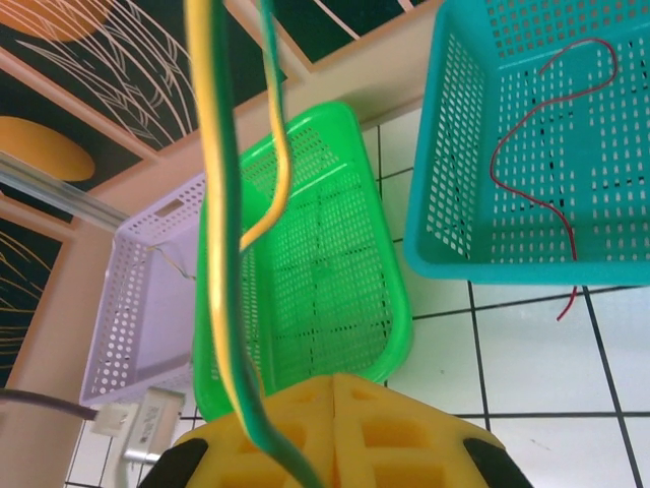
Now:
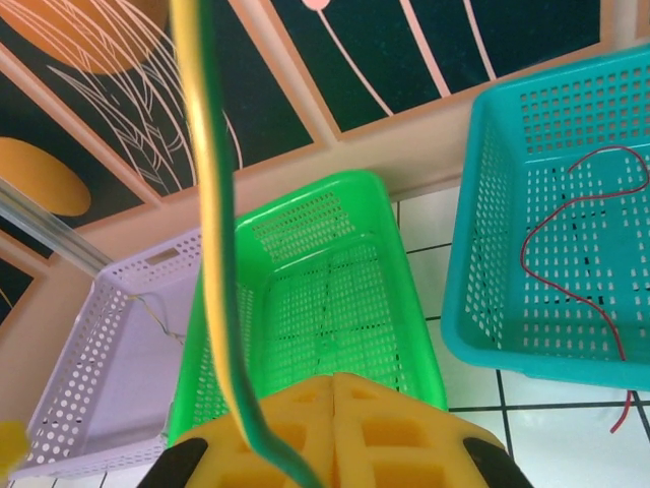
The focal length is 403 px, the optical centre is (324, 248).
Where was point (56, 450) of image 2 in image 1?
[113, 382]
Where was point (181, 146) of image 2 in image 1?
[162, 101]
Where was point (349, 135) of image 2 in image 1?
[320, 65]
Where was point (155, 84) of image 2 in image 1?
[122, 43]
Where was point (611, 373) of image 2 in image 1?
[540, 273]
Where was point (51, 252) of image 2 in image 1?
[71, 217]
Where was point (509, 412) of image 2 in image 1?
[477, 312]
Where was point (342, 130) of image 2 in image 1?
[312, 61]
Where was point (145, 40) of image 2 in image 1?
[102, 0]
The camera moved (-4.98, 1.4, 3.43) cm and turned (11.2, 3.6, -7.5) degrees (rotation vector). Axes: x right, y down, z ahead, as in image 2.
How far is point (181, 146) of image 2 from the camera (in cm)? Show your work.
Same point in image 1: (162, 101)
Lens distortion: small
With the camera's turn undone = (162, 101) rotated by (-11.2, -3.6, 7.5) degrees = (157, 162)
Shift in x = 157 - 181 = -24 px
Pixels from centre = 157 - 324 = -167 px
Depth = (focal length * move right - pixels from centre * move ahead) / shift = (403 * (-4.98) - (-167) * 3.43) / (-24) = (-2006.94 - (-572.81)) / (-24) = -1434.13 / (-24) = 59.8 cm
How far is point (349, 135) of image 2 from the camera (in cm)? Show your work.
Same point in image 1: (320, 65)
Lens distortion: small
With the camera's turn undone = (320, 65) rotated by (-11.2, -3.6, 7.5) degrees = (313, 152)
Shift in x = 313 - 349 = -36 px
Pixels from centre = 313 - 324 = -11 px
Depth = (focal length * move right - pixels from centre * move ahead) / shift = (403 * (-4.98) - (-11) * 3.43) / (-36) = (-2006.94 - (-37.73)) / (-36) = -1969.21 / (-36) = 54.7 cm
